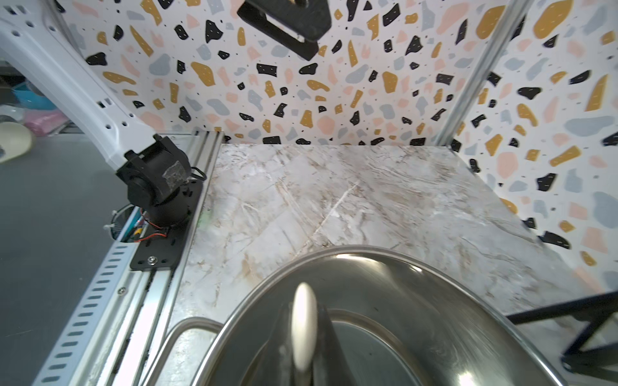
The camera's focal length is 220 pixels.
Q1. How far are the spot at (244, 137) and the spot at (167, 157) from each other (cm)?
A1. 35.7cm

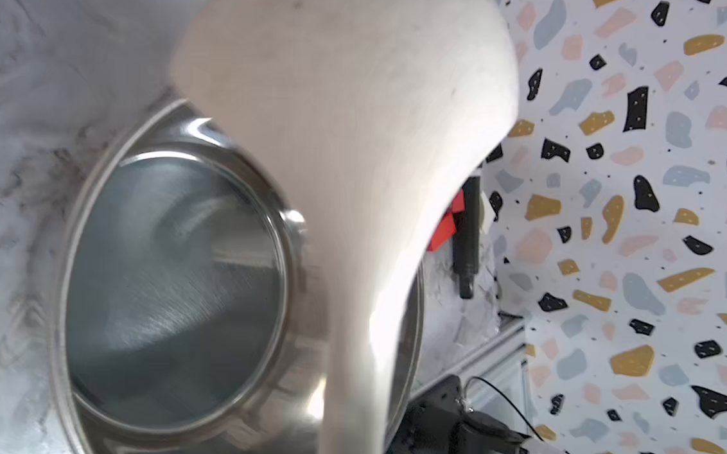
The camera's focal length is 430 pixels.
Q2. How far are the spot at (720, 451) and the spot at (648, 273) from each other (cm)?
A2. 24.6cm

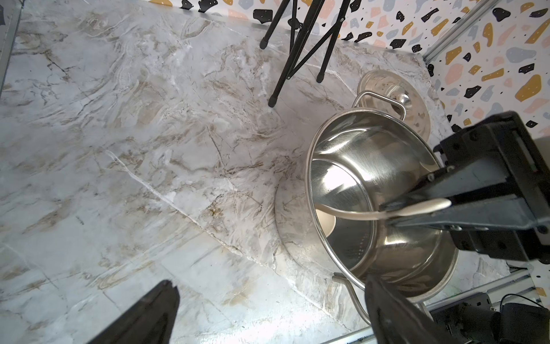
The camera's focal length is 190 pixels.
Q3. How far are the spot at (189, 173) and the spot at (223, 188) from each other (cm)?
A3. 6.8cm

